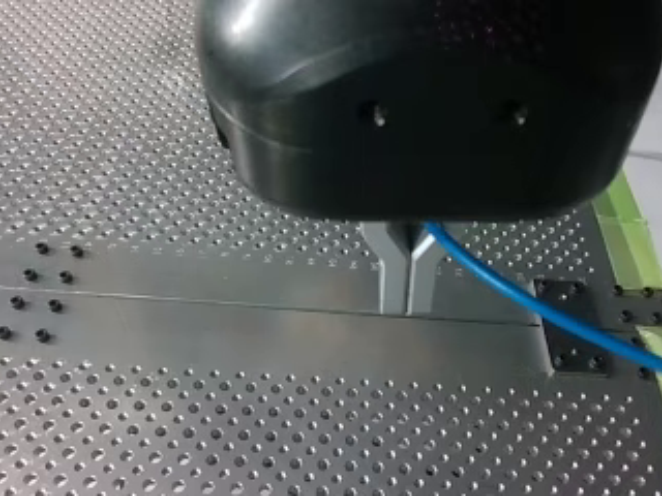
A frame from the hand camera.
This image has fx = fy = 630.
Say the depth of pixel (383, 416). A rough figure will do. Roughly 48 centimetres
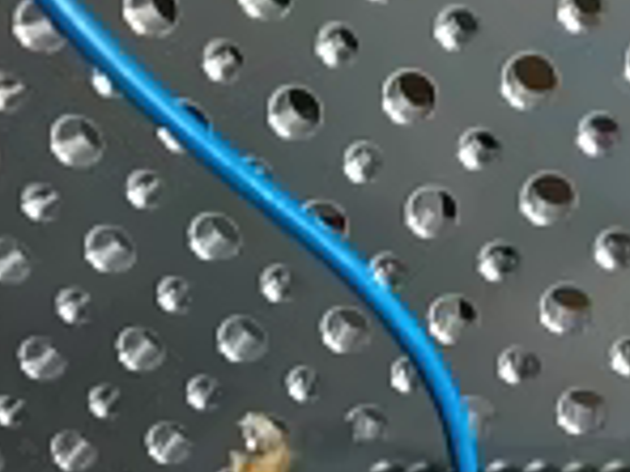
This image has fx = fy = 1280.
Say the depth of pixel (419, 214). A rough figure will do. Roughly 22 centimetres
